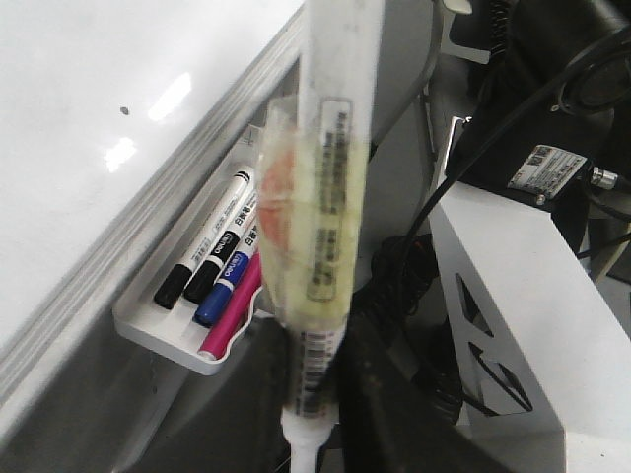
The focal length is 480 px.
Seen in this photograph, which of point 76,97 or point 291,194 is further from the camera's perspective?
point 76,97

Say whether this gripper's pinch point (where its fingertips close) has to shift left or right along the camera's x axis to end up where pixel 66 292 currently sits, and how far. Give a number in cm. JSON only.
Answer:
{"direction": "left", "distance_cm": 8.8}

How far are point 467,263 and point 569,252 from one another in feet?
0.281

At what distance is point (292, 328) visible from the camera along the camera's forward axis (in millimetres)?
108

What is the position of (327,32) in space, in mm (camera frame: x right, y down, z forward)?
(2, -32, 84)

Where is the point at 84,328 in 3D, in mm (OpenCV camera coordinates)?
(-82, 40, 174)

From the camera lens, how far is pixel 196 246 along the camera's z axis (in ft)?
1.246

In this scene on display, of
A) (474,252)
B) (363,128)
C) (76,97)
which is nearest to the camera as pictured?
(363,128)

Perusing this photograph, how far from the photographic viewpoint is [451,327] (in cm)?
45.1

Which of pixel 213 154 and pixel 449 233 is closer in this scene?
pixel 213 154

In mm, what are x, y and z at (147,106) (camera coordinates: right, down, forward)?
(-74, -48, 216)

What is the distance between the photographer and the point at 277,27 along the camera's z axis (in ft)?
0.995

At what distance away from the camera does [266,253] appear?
121mm

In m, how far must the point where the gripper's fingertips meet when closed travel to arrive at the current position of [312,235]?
0.033

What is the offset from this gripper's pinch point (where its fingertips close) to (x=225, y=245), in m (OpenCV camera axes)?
(-0.072, -0.010, 0.271)

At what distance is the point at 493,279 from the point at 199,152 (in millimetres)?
267

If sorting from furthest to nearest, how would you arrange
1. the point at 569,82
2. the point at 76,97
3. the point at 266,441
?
the point at 569,82, the point at 76,97, the point at 266,441

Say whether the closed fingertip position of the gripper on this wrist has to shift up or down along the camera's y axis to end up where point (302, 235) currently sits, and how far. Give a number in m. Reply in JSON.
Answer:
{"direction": "up", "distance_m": 0.029}

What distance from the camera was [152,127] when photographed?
0.708 feet

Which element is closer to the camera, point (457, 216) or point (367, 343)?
point (367, 343)

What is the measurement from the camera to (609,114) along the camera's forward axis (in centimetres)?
34.9

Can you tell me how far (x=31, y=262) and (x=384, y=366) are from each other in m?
0.134

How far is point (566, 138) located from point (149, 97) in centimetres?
29.3

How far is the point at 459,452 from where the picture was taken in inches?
2.58

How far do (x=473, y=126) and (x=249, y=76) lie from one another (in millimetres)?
207

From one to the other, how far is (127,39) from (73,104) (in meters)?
0.044

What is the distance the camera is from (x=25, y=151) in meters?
0.173
